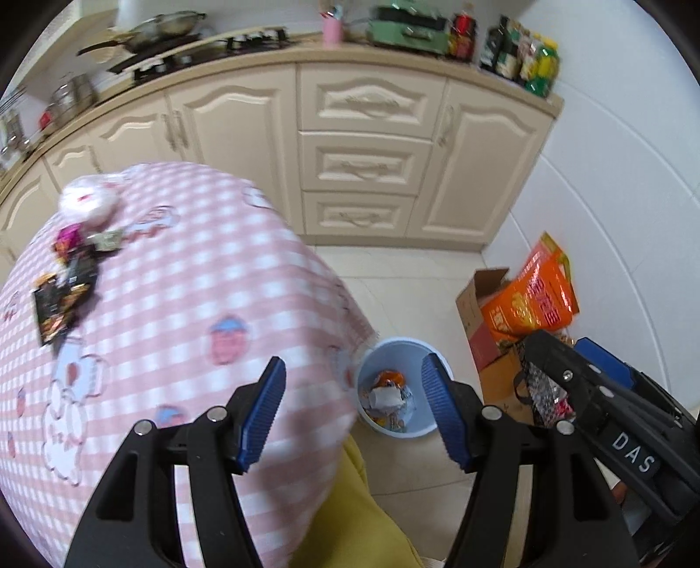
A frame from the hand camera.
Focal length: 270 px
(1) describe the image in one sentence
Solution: A wide-angle view of a kitchen with cream cabinets, a table under a pink and white checked cloth with wrappers on it, a light blue bin on the floor, and black gripper fingers with blue pads in the foreground.
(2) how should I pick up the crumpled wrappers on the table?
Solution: Close gently on a raised fold and lift straight up, so you don't pinch and drag the tablecloth.
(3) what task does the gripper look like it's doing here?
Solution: Probably clearing the wrappers off the table into the bin, though nothing is visibly held yet.
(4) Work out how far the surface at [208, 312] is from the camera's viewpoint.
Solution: 6 inches
